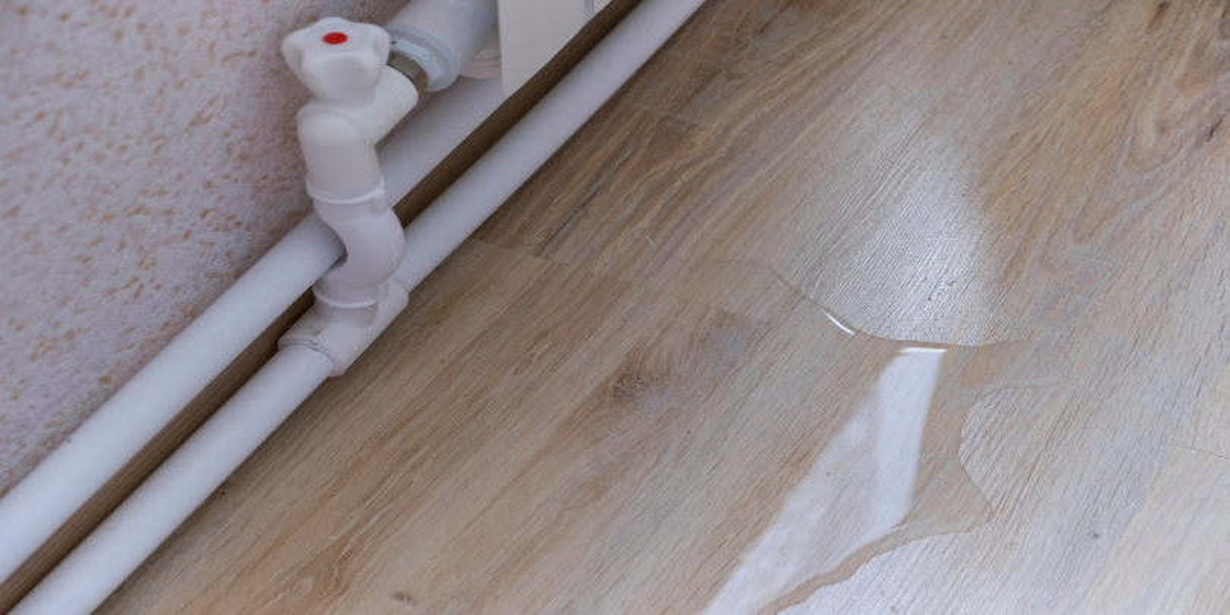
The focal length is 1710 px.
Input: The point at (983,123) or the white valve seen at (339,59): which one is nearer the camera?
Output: white valve seen at (339,59)
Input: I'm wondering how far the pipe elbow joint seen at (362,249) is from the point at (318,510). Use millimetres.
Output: 133
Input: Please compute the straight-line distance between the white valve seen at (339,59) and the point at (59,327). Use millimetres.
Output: 180
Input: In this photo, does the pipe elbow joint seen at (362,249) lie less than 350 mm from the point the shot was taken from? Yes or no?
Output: no
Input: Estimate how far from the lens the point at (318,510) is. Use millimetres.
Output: 859
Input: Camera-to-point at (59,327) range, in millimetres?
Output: 791
